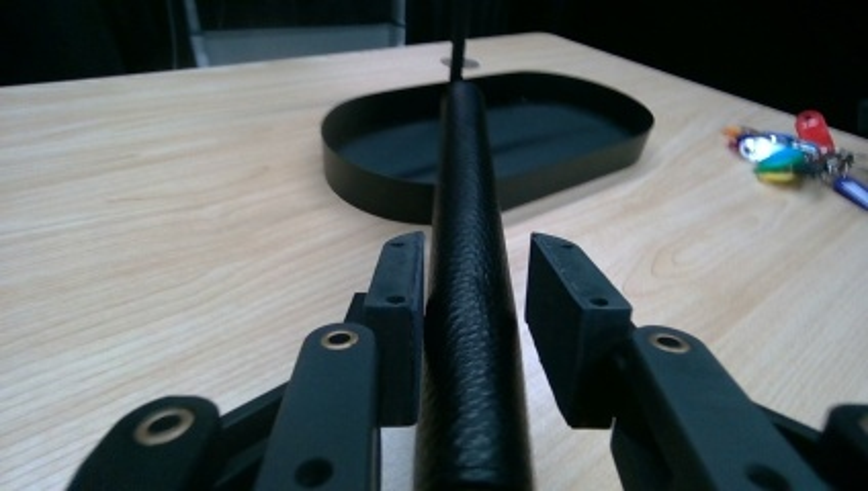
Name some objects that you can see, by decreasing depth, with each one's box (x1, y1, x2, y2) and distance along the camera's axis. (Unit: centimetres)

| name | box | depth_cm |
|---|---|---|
| black oval tray | [321, 72, 653, 223] | 41.2 |
| colorful keychain | [725, 110, 868, 211] | 37.9 |

